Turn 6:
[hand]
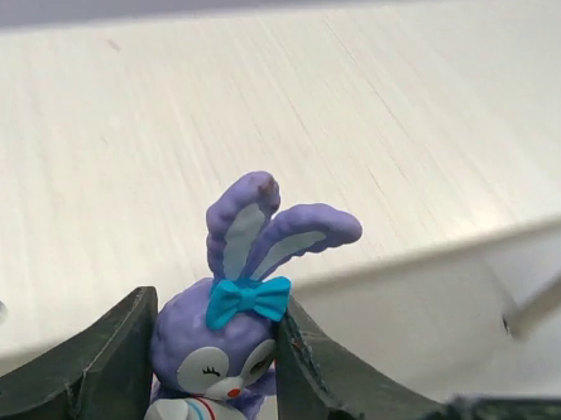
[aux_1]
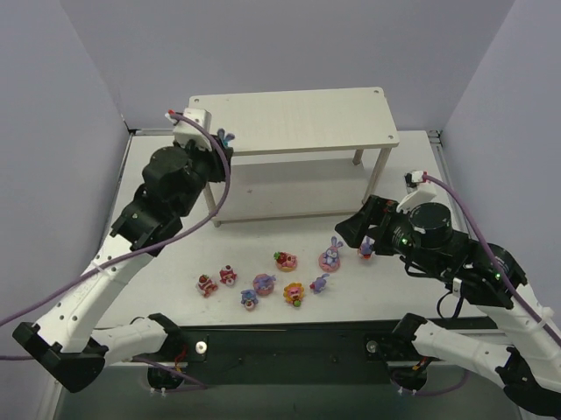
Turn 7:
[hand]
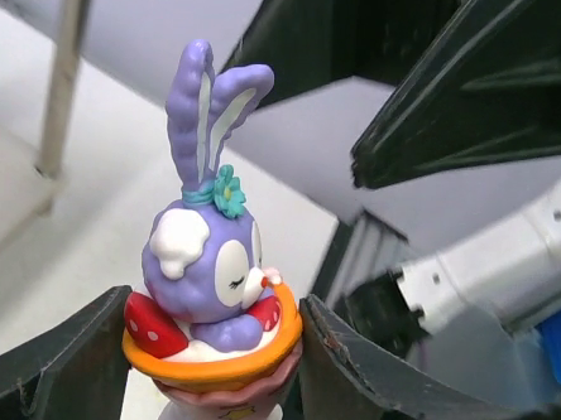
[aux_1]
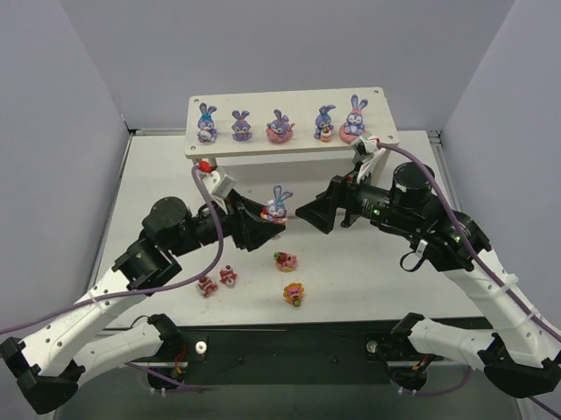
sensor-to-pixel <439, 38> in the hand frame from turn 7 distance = 14.1 centimetres
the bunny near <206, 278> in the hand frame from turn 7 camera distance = 10.9 centimetres
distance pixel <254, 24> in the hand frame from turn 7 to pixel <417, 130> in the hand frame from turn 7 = 8.9 centimetres
